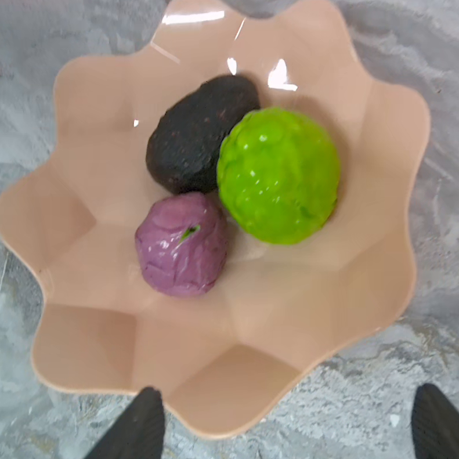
Operator: If the fruit bowl seen at <227, 347> were tagged 'large' and the purple ball seen at <180, 234> tagged 'small', would the tags be wrong?
Robot: no
Operator: Leave the leftmost of the two items and take the other. Which one gets taken, the purple ball seen at <180, 234> or the bright green bumpy ball seen at <277, 161>?
Robot: the bright green bumpy ball
Operator: Which way does the bright green bumpy ball seen at <277, 161> slide in the picture if it's pulled toward the purple ball seen at <180, 234>, left or right?
Robot: left
Operator: The purple ball seen at <180, 234> is smaller than the fruit bowl seen at <227, 347> in real life: true or false?
Robot: true
